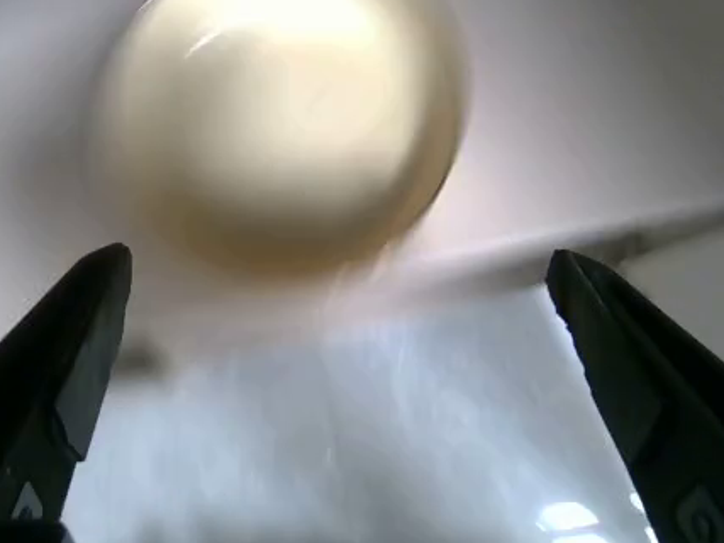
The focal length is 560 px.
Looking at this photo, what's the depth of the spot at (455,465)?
approximately 25.6 in
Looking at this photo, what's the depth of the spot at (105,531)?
approximately 26.2 in
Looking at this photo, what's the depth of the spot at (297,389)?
approximately 26.7 in
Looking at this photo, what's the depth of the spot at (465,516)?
approximately 25.2 in
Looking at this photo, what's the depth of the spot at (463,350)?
approximately 26.5 in
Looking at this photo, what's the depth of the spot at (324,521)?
approximately 25.6 in
